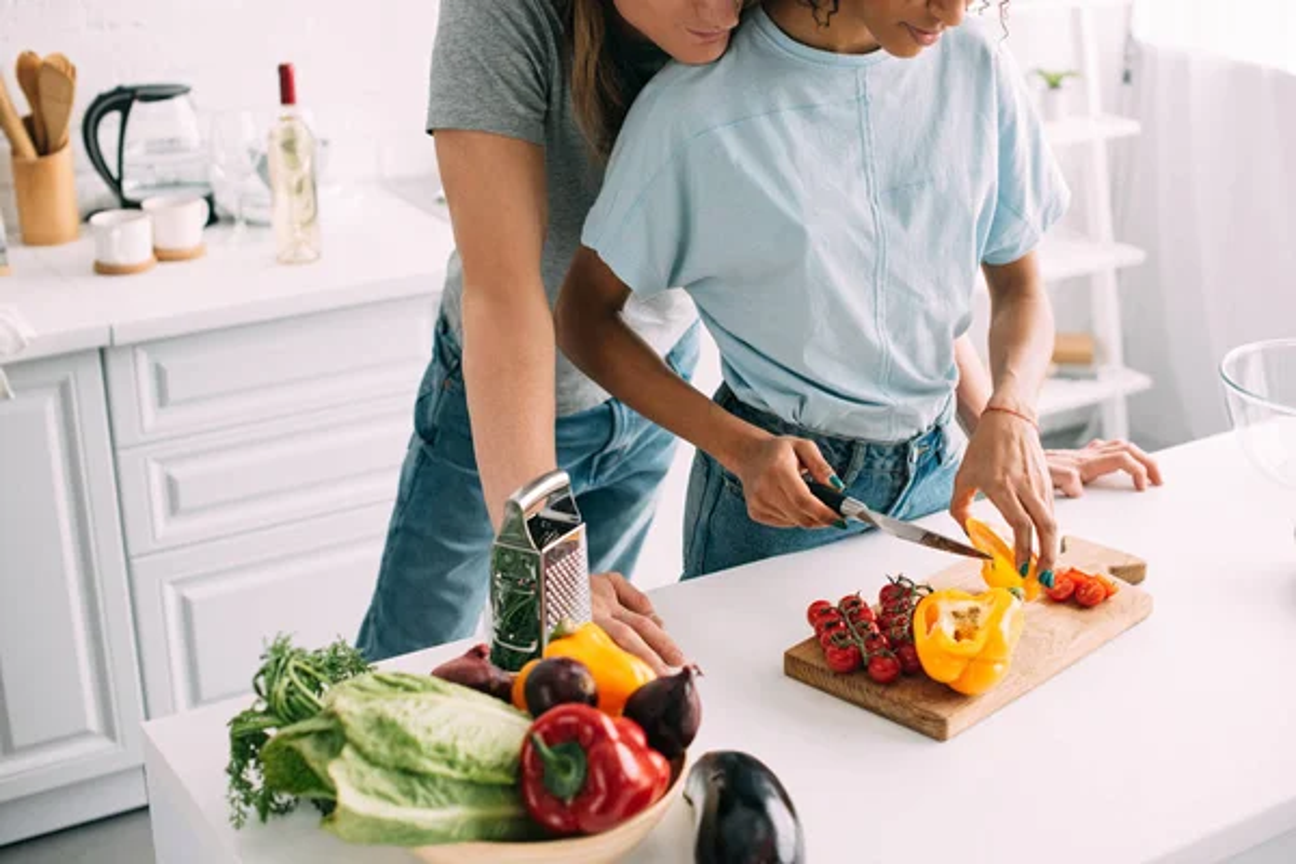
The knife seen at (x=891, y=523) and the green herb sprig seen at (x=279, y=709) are 0.70 metres apart.
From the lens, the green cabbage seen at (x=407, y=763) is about 2.06 metres away.
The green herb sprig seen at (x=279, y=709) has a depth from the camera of 2.20 metres.
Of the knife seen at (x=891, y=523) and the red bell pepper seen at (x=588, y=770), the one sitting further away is the knife.
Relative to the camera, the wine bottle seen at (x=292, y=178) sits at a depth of 4.10 metres.
